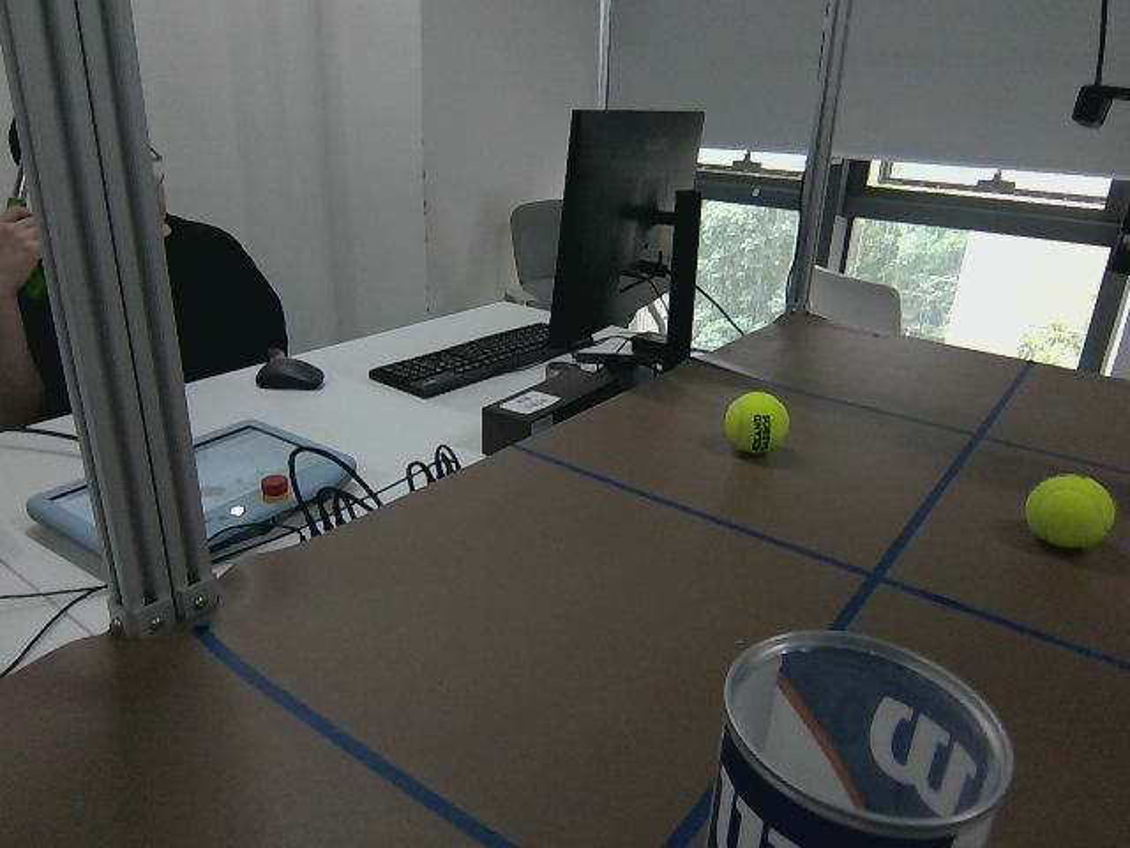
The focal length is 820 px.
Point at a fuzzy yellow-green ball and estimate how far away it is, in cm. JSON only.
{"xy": [1069, 511], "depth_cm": 71.4}
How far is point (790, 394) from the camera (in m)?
1.09
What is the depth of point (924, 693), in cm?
24.3
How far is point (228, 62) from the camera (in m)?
2.53
